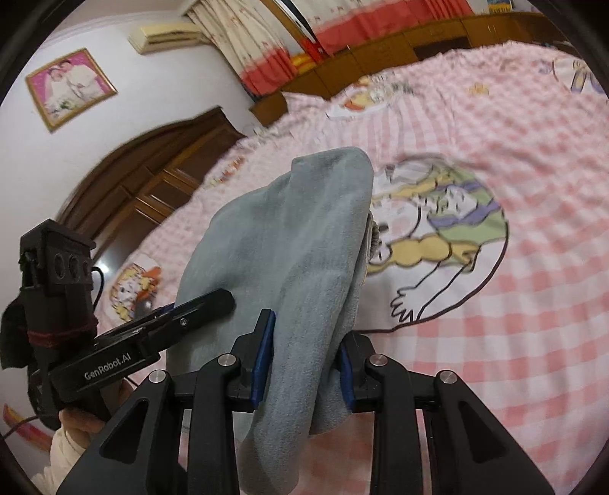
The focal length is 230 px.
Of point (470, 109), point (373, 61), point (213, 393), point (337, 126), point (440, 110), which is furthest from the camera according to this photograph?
point (373, 61)

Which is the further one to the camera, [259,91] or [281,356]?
[259,91]

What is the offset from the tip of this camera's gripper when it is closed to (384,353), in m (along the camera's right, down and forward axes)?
(0.060, 0.038, 0.034)

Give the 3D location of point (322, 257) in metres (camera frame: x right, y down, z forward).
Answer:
(0.008, 0.001, 0.106)

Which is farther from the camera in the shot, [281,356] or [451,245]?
[451,245]

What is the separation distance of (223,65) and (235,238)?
2707 mm

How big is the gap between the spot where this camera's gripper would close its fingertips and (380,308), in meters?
0.091

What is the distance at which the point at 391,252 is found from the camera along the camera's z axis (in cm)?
22.3

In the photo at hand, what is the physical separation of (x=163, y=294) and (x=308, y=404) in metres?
0.568

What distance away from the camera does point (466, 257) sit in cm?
17.3

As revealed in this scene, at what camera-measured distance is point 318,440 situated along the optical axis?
15.0 centimetres

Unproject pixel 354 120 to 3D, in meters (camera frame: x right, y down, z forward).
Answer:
(0.133, -0.361, 0.541)

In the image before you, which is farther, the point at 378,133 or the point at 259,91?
the point at 259,91

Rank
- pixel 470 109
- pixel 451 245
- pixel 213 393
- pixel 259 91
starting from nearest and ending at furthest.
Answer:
pixel 213 393
pixel 451 245
pixel 470 109
pixel 259 91

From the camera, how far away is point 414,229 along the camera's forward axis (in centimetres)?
22.3

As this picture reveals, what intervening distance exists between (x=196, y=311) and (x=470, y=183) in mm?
302

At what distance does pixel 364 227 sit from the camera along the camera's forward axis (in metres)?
0.114

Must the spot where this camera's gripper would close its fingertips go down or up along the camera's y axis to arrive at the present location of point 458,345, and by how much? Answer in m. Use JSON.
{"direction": "down", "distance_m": 0.027}

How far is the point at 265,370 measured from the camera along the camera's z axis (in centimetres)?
8.3

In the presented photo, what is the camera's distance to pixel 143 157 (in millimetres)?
1044

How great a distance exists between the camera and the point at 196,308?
0.447 ft

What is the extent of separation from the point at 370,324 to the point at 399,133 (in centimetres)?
36.2

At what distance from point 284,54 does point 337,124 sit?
6.228 ft

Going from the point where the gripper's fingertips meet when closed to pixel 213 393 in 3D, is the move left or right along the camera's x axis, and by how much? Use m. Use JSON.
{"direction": "left", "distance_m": 0.029}

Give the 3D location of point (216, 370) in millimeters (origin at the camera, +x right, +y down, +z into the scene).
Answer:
(-31, 40, 71)

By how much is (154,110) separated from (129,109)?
19.9 cm

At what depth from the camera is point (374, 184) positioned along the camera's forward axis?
346 mm
